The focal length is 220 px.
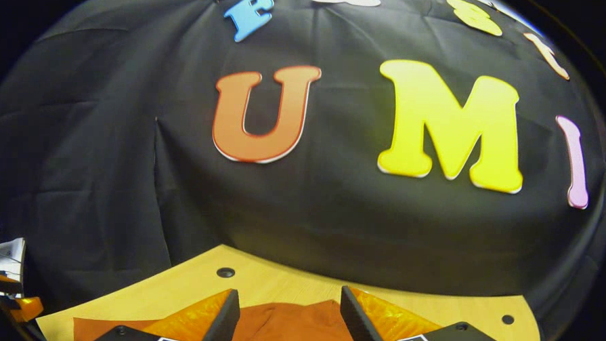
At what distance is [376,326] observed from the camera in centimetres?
7.7

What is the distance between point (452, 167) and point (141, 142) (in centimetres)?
92.6

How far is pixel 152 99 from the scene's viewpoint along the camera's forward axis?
0.623 metres

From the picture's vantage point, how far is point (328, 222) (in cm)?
50.4

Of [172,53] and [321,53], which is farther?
[172,53]

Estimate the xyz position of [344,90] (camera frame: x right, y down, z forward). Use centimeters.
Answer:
(10.3, -22.4, 48.9)

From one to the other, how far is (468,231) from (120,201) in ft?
3.423

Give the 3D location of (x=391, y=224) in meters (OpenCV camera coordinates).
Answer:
(0.205, 0.132, 0.449)

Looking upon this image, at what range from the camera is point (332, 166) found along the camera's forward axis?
1.626 ft

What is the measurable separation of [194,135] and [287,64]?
14.82 inches

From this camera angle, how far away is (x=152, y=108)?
2.063 feet

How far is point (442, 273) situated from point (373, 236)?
9.09 inches

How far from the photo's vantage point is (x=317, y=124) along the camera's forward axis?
1.667ft

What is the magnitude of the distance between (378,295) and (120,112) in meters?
1.040

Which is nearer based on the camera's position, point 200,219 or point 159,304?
point 159,304

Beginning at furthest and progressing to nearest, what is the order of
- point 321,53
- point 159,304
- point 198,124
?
1. point 198,124
2. point 321,53
3. point 159,304

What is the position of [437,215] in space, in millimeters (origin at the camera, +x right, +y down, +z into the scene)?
(303, 102, 406)

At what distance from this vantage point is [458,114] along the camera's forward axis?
39.0 cm

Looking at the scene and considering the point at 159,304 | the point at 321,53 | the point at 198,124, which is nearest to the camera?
the point at 159,304

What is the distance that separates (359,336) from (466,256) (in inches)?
19.45

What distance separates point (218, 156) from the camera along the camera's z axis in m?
0.592

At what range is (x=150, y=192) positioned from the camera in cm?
64.2
